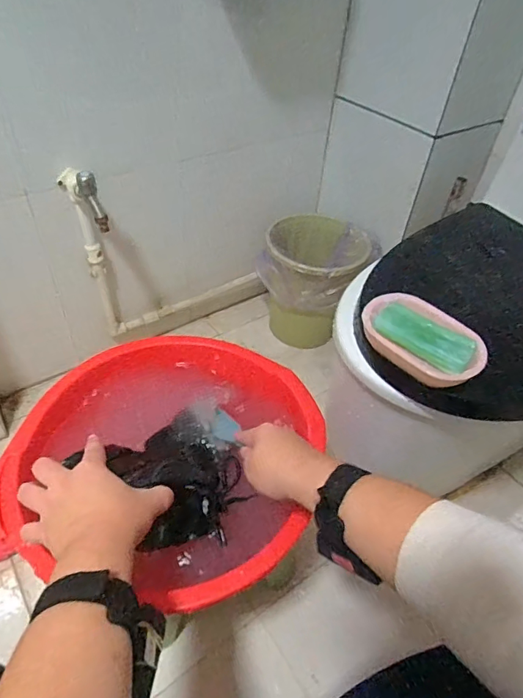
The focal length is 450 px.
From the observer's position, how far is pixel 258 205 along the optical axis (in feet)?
3.791

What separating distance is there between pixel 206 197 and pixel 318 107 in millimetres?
343

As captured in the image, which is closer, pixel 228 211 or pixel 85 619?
pixel 85 619

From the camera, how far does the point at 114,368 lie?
65.5 centimetres

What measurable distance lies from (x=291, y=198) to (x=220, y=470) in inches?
33.42

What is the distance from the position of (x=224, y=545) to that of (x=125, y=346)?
335mm

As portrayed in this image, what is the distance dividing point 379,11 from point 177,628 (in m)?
1.198

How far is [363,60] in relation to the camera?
3.237ft

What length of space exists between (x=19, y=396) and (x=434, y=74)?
110.9 centimetres

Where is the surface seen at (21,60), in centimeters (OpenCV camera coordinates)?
(-36.6, -43.9, 68.9)

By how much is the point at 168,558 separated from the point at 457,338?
41.2 centimetres

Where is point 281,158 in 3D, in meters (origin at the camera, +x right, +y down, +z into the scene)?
(0.049, -0.470, 1.117)

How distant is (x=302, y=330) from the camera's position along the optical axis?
1.103 metres

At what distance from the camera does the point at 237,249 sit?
118.0 cm

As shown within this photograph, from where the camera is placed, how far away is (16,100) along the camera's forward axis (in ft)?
2.316

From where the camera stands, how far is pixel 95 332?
41.39 inches

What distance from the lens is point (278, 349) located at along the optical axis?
1215 millimetres

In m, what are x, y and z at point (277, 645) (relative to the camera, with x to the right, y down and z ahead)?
(0.025, 0.474, 0.725)

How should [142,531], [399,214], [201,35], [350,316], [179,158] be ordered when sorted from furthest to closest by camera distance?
[399,214]
[179,158]
[201,35]
[350,316]
[142,531]

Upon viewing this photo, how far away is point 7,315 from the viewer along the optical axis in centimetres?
91.6

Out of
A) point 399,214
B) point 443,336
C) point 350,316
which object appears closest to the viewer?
point 443,336

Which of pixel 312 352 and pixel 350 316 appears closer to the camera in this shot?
pixel 350 316

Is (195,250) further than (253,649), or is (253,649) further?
(195,250)
